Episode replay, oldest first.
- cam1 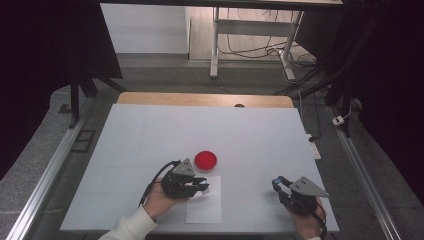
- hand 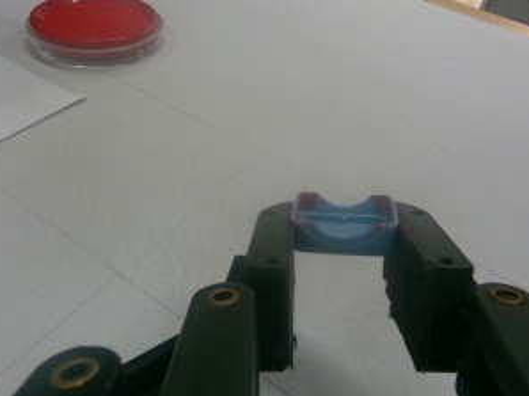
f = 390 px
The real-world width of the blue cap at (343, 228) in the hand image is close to 10 mm.
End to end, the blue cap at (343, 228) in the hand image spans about 22 mm.
